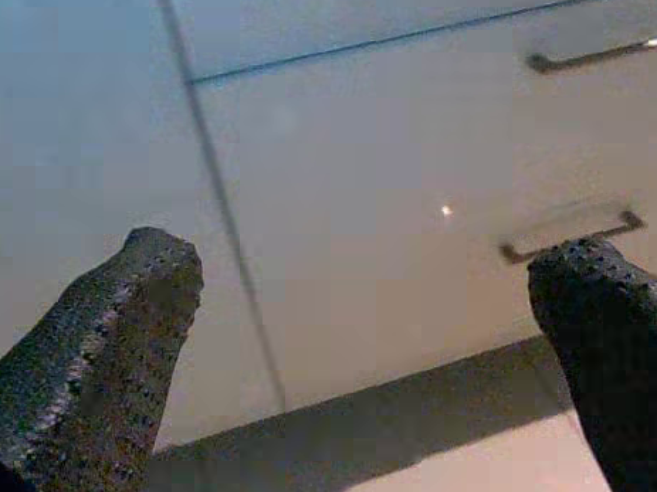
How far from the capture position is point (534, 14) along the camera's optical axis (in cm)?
52.1

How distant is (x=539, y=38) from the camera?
54.0cm

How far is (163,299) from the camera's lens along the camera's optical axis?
0.086 metres

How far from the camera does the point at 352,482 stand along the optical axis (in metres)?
0.863

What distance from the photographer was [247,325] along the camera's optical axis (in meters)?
0.689

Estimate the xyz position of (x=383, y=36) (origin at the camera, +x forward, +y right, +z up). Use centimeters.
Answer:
(49.5, 4.9, 18.7)

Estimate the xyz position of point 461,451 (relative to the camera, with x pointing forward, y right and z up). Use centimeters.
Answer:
(87.8, 19.9, -30.7)

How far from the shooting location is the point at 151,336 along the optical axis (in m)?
0.082

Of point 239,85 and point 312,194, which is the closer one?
point 239,85

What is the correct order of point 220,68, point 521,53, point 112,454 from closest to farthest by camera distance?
point 112,454, point 220,68, point 521,53

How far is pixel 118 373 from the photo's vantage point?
0.072m

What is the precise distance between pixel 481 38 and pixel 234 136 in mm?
248

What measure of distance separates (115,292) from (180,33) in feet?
1.385

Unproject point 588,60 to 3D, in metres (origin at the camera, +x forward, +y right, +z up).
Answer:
(0.562, 0.262, 0.188)

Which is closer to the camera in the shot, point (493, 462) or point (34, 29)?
point (34, 29)

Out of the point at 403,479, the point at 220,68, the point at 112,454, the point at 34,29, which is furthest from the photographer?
the point at 403,479

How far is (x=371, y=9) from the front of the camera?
475 millimetres

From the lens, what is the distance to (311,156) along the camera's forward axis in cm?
55.8

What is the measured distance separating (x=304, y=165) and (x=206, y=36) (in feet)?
0.525

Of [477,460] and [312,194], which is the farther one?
[477,460]

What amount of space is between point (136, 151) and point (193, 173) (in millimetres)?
56

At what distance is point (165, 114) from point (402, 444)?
0.637 m

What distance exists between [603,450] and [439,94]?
1.649 feet
